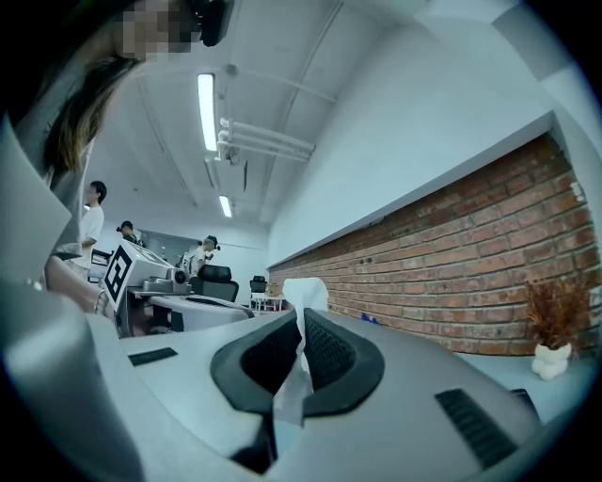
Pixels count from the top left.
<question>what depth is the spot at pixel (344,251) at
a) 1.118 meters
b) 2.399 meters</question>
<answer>a</answer>
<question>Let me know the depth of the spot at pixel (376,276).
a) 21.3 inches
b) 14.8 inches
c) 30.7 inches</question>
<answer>c</answer>
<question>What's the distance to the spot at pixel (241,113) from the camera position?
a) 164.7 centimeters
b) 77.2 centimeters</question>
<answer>a</answer>
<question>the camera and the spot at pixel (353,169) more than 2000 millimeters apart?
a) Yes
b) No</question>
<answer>b</answer>
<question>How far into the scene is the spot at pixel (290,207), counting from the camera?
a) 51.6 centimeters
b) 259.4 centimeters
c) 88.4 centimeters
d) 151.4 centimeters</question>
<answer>b</answer>
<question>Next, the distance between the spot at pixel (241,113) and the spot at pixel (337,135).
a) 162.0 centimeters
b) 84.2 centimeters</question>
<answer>a</answer>
